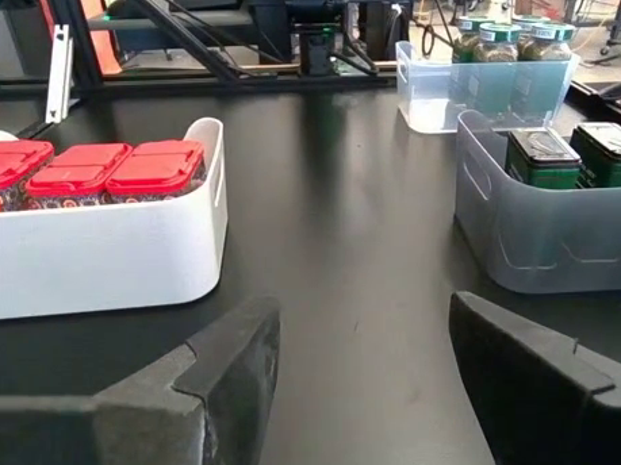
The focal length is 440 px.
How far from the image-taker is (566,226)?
250 mm

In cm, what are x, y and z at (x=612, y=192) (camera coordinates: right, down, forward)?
(16.7, -2.2, 23.6)

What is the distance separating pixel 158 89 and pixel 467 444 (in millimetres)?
660

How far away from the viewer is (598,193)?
236 millimetres

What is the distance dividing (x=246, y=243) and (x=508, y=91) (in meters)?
0.353

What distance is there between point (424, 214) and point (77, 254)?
262 millimetres

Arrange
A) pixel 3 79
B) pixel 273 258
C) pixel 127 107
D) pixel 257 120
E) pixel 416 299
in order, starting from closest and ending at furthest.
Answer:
1. pixel 416 299
2. pixel 273 258
3. pixel 257 120
4. pixel 127 107
5. pixel 3 79

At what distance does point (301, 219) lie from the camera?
376 mm

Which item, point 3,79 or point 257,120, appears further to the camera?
point 3,79

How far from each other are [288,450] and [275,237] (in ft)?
0.593

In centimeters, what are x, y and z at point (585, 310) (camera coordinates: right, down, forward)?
(17.6, 5.0, 27.4)

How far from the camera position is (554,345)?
7.1 cm

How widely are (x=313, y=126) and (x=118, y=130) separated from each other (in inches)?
9.90

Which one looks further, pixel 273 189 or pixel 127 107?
pixel 127 107

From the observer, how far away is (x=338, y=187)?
0.422 m

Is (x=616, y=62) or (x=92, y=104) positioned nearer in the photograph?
(x=92, y=104)

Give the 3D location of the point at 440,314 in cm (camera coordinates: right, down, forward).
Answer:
(8.3, 5.2, 27.6)

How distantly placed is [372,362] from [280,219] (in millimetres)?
167

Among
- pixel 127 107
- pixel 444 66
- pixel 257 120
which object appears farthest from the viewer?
pixel 127 107

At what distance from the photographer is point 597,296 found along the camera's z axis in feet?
0.928

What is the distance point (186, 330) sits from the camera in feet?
0.900

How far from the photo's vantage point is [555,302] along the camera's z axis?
0.281 metres

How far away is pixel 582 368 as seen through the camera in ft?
0.205
